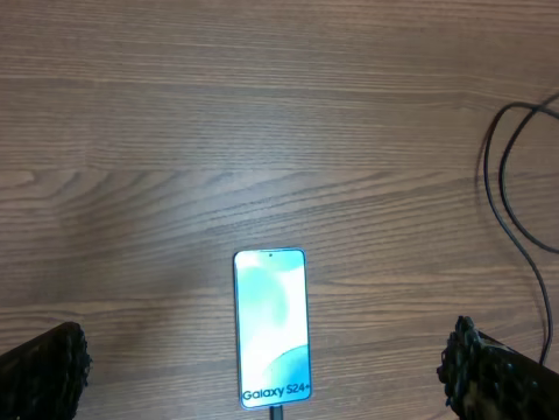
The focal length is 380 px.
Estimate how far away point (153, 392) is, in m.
0.365
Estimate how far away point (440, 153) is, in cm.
46.4
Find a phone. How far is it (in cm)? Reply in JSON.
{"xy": [275, 371], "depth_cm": 38.8}
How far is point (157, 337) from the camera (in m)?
0.369
